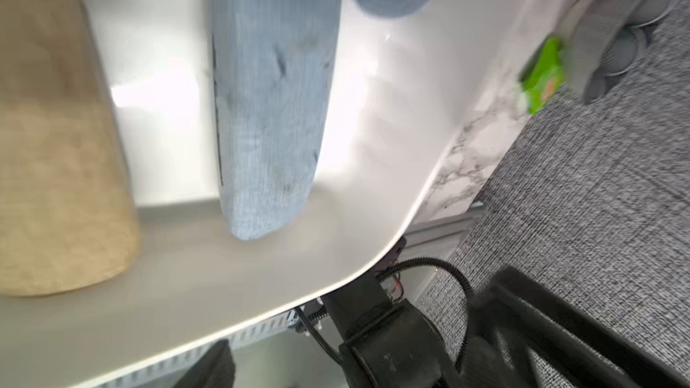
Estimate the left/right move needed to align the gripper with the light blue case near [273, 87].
About 3.1 cm left, I think.

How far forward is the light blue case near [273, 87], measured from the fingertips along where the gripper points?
That'd be 8.1 cm.

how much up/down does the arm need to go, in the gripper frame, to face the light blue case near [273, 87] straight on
A correction of 5.8 cm up.

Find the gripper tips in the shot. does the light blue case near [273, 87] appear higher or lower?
The light blue case near [273, 87] is higher in the shot.

